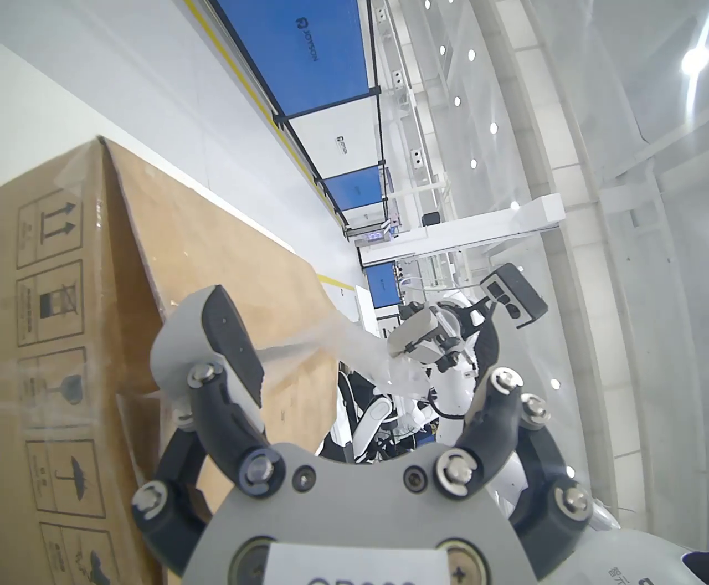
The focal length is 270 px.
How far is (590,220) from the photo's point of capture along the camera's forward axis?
5.548 meters

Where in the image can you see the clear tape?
[355, 344]

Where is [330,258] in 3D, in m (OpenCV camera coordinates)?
(-0.513, -0.585, 4.529)

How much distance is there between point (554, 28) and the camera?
5577mm

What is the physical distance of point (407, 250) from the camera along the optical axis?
7328mm

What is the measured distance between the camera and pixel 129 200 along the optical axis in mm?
122

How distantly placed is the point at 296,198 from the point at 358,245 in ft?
14.638

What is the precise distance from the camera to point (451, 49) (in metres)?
7.200

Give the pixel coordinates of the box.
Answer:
[61, 311]

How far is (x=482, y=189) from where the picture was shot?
7.992m

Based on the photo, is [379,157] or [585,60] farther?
[585,60]

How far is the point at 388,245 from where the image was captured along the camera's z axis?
293.10 inches

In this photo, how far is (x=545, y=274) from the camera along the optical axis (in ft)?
21.779

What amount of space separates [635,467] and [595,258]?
4.420 metres

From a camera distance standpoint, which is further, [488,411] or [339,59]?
[339,59]

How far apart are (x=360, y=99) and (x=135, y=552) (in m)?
3.438

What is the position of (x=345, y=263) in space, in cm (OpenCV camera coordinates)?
(-32.2, -64.7, 587.7)

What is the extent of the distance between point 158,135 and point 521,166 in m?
8.320

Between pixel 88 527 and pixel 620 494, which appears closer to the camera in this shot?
pixel 88 527
